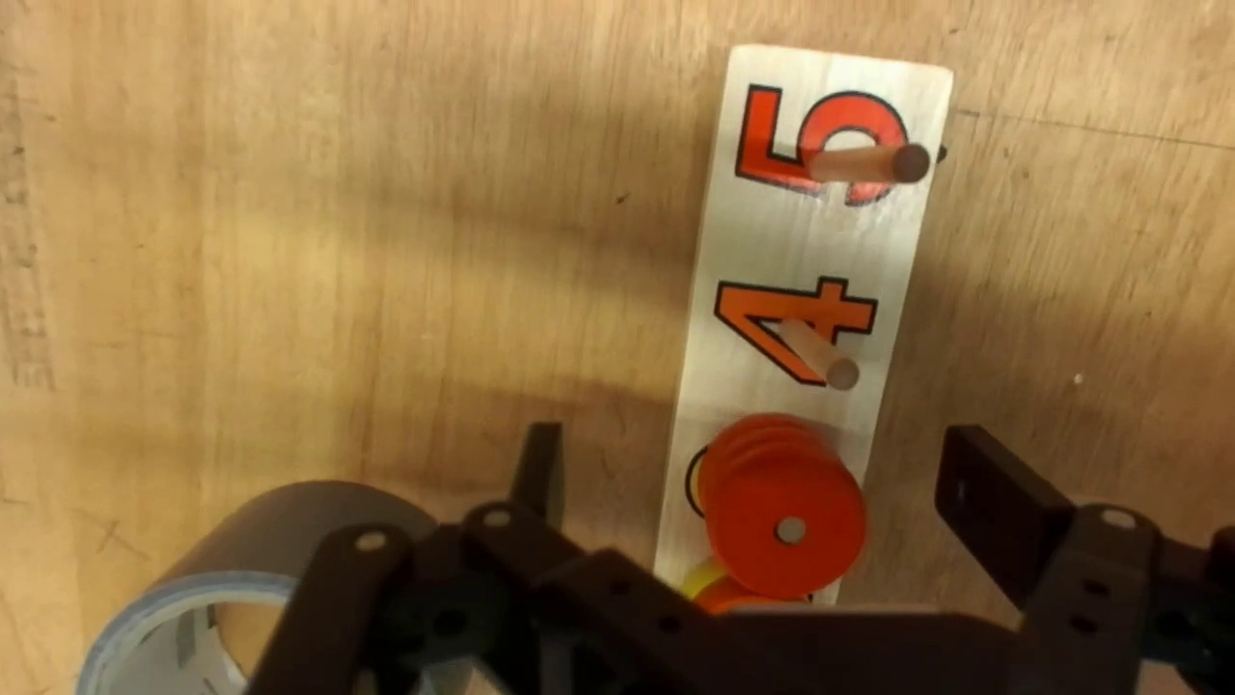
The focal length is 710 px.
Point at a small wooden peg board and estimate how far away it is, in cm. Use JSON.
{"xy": [808, 244], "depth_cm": 18.8}
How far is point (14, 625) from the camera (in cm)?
22.0
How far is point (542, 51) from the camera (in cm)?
17.6
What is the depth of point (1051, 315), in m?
0.193
